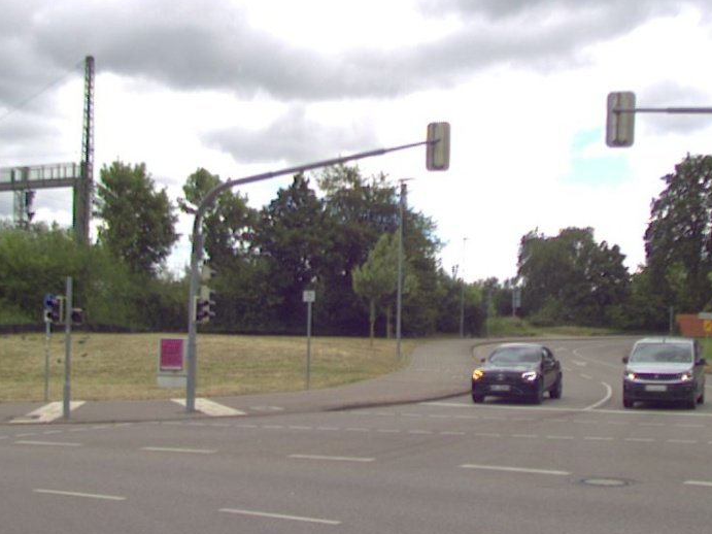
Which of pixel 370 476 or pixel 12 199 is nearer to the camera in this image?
pixel 370 476

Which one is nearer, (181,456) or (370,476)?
(370,476)

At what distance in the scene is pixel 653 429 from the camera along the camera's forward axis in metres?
19.9

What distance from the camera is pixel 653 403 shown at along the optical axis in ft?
85.0

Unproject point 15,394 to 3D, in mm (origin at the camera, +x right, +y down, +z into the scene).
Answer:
(-10024, 3628, 29602)

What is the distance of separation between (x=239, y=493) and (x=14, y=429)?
1275 cm

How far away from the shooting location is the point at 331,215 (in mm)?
74283

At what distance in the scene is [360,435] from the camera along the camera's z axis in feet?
64.6

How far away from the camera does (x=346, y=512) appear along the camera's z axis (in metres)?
10.1

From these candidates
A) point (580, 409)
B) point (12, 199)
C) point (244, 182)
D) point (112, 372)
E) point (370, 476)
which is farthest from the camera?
point (12, 199)

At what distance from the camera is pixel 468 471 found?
1350 cm

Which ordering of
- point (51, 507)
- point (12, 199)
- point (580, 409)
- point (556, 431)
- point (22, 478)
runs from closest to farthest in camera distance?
point (51, 507) → point (22, 478) → point (556, 431) → point (580, 409) → point (12, 199)

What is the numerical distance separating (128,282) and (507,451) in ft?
165

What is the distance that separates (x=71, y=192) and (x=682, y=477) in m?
63.7

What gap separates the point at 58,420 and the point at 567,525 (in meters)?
17.8

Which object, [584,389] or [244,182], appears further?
[584,389]

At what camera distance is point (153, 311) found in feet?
203

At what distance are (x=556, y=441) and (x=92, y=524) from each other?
978cm

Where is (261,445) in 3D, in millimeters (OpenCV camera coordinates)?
(-1690, 3073, 17942)

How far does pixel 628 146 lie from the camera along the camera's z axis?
20.2 meters

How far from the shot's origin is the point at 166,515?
10084mm

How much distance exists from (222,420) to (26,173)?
2128 inches

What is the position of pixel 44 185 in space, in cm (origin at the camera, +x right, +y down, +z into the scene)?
(-2205, -559, 7256)
